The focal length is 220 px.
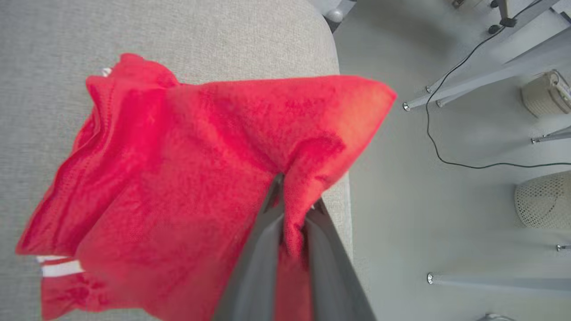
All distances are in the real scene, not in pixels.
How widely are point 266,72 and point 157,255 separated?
0.209 meters

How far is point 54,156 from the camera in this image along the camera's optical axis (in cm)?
15.9

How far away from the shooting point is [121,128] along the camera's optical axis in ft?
0.495

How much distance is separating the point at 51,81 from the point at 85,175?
0.305 ft

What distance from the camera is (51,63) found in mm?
170

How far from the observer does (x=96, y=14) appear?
0.633 ft

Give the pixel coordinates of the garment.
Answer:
[188, 178]

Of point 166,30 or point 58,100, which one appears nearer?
point 58,100

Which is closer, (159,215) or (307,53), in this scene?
(159,215)

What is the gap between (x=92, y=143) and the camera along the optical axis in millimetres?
146

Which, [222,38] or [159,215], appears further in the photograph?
[222,38]

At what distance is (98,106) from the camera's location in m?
0.145

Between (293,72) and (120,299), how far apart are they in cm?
26.9

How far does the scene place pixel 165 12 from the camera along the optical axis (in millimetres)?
221

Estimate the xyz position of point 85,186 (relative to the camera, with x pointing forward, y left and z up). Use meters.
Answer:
(0.145, 0.134, -0.018)

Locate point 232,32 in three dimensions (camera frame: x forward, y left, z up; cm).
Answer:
(24.8, 5.8, 14.6)

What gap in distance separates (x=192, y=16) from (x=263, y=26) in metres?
0.084

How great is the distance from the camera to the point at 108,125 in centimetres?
14.6
